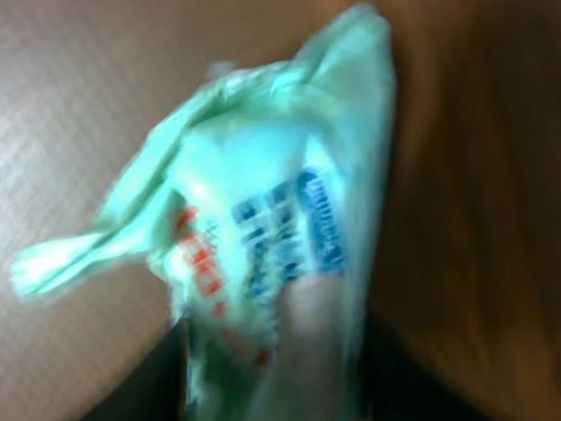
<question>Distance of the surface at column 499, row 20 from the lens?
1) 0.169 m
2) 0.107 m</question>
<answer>2) 0.107 m</answer>
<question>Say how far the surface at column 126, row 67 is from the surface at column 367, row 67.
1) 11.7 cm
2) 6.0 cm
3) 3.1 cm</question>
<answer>2) 6.0 cm</answer>
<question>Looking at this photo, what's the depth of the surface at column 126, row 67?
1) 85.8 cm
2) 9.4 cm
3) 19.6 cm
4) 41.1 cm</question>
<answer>2) 9.4 cm</answer>
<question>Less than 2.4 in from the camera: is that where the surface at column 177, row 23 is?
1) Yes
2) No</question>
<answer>2) No</answer>
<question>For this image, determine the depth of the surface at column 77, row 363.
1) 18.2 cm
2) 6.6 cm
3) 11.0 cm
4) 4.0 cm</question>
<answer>3) 11.0 cm</answer>
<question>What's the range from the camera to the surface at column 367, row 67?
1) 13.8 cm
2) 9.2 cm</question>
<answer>2) 9.2 cm</answer>
